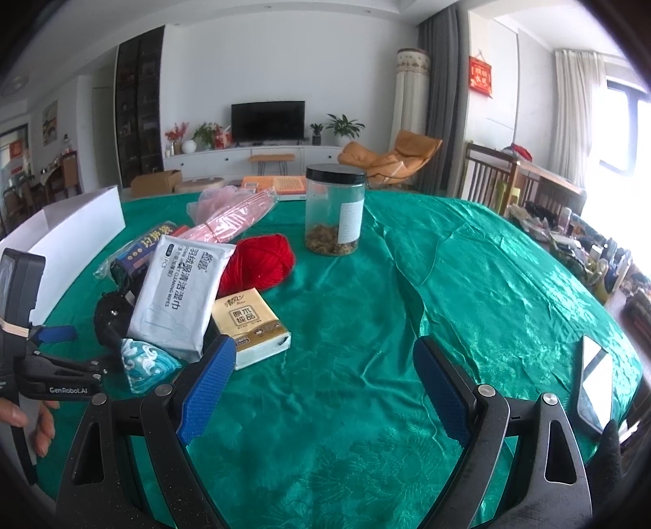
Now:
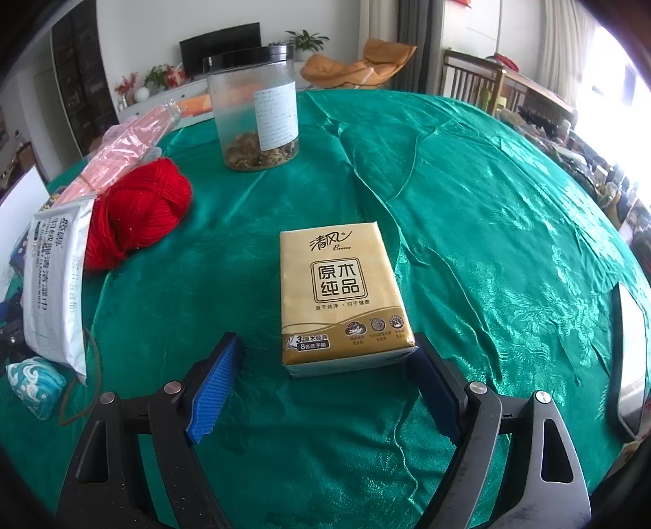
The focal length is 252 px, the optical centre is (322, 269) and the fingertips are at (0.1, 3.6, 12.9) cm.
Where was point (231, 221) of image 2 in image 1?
[321, 287]
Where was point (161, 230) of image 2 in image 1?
[273, 283]
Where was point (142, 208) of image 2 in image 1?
[269, 265]
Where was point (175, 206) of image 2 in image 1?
[286, 269]
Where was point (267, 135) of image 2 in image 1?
[343, 234]
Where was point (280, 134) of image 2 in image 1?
[351, 234]
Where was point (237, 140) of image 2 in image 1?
[313, 229]
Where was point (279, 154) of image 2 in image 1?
[347, 247]
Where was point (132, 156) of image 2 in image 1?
[244, 223]
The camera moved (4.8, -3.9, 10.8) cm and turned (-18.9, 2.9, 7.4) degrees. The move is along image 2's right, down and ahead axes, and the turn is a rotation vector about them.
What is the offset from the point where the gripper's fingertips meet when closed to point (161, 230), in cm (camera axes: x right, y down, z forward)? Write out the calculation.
Same point in image 1: (273, 283)
Lens distortion: too large to triangulate
Estimated depth ≈ 15.8 cm
Right of the camera ≈ -11.9 cm
Down from the camera ≈ -2.8 cm
Offset = (right, down, depth) − fingertips = (-11.9, -2.8, 15.8) − (0.1, 3.6, 12.9) = (-12.0, -6.4, 2.9) cm
Would closing now pinch that exact spot? no
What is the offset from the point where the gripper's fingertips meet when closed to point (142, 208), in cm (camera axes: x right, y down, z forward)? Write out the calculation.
Same point in image 1: (269, 265)
Lens distortion: too large to triangulate
Estimated depth ≈ 13.4 cm
Right of the camera ≈ -12.1 cm
Down from the camera ≈ -4.1 cm
Offset = (right, down, depth) − fingertips = (-12.1, -4.1, 13.4) − (0.1, 3.6, 12.9) = (-12.2, -7.7, 0.5) cm
Would closing now pinch that exact spot? no
